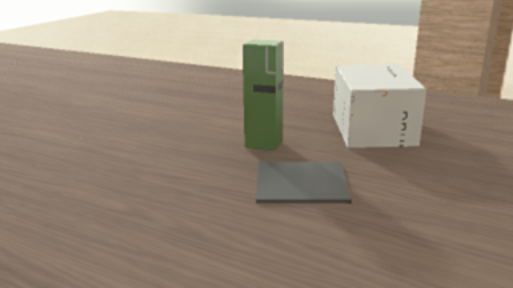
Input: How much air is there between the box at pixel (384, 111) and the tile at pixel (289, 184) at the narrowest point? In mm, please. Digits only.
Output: 29
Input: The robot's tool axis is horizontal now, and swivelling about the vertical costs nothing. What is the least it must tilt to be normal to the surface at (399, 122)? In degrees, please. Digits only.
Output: 0
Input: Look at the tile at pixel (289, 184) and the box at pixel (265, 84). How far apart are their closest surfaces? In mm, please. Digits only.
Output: 23
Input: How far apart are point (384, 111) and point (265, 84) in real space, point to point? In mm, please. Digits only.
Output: 79
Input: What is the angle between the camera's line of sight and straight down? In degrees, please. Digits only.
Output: 69
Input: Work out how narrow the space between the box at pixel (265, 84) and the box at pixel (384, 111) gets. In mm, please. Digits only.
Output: 42
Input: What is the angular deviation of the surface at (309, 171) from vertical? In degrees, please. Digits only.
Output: 90
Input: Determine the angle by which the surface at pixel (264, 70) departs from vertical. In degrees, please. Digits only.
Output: 0
